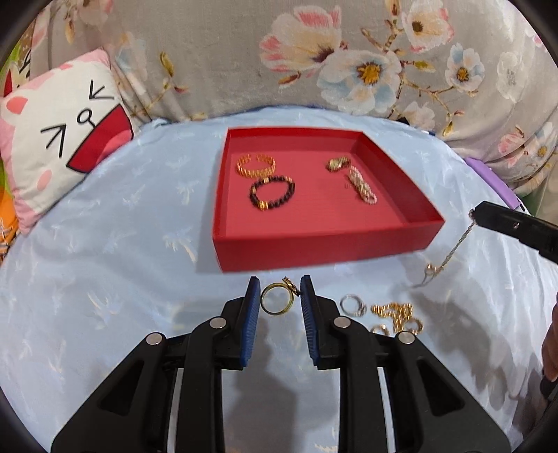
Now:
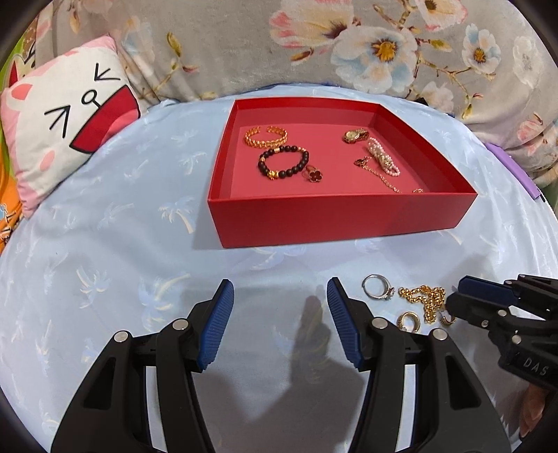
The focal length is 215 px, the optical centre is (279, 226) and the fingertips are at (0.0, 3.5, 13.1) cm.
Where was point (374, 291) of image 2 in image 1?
[350, 308]
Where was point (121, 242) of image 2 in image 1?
[129, 268]
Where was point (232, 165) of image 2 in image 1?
[226, 196]
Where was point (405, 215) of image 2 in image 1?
[377, 244]
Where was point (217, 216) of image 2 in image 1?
[220, 250]
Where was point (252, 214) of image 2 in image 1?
[249, 249]
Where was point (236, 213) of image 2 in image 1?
[236, 247]
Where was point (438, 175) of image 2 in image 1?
[411, 202]
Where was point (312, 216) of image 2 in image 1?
[297, 250]
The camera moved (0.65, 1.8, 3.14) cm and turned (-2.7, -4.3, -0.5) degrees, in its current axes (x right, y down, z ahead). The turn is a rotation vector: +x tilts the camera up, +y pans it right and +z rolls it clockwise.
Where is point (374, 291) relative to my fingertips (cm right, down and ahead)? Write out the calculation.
In image 1: (350, 308)
Lens distortion: too large to triangulate
Depth ≈ 13.7 cm
Right of the camera ≈ 6.7 cm
Down from the camera ≈ 4.6 cm
Offset = (right, down, depth) − fingertips = (6.7, 4.6, 13.7) − (0.0, 3.5, 13.1) = (6.7, 1.1, 0.6) cm
Would the fingertips close on that exact spot? no
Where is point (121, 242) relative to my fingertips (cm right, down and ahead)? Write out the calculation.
In image 1: (129, 268)
Lens distortion: large, but it has little effect on this depth
Corrected for the turn = (129, 268) rotated by (2.7, 4.3, 0.5) degrees = (153, 255)
Disparity in x = 153 − 121 = 32 px
Pixels from centre = 153 − 279 = -126 px
Depth = (focal length × move right − pixels from centre × move ahead) / disparity = (215 × 0.65 − (-126) × 3.14) / 32 = (139.75 − (-395.64)) / 32 = 535.39 / 32 = 16.7 cm
Right of the camera ≈ -15.3 cm
Down from the camera ≈ 1.6 cm
Offset = (right, down, depth) − fingertips = (-15.3, 1.6, 16.7) − (0.0, 3.5, 13.1) = (-15.3, -1.9, 3.6) cm
Would the fingertips close on that exact spot? no
